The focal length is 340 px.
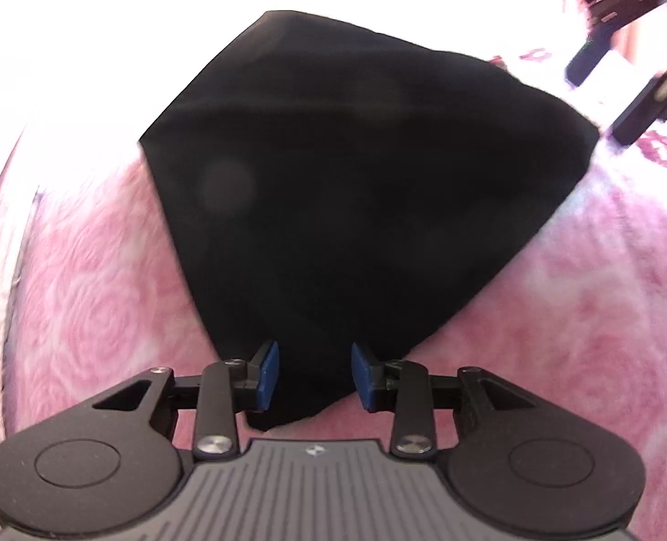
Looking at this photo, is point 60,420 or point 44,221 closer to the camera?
point 60,420

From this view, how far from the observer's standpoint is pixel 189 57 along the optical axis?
398 millimetres

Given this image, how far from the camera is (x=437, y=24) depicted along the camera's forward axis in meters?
0.258

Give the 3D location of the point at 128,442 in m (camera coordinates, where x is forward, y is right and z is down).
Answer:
(0.055, -0.042, 0.035)

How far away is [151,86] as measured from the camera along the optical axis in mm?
400

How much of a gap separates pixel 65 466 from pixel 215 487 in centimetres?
3.2

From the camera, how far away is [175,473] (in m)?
0.051

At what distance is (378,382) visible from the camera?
103mm

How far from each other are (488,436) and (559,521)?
26 millimetres

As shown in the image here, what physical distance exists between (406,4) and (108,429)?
1.375ft

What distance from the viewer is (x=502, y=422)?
6.5cm

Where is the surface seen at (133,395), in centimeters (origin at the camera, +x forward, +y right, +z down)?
(8.1, -5.6, 3.6)

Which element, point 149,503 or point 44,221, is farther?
point 44,221

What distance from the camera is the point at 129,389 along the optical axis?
80 mm

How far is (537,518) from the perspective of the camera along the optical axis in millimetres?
39

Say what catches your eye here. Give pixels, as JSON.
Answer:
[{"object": "folded black garment", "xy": [345, 193]}, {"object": "pink rose-patterned bedspread", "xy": [94, 293]}]

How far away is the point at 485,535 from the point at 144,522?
56 millimetres
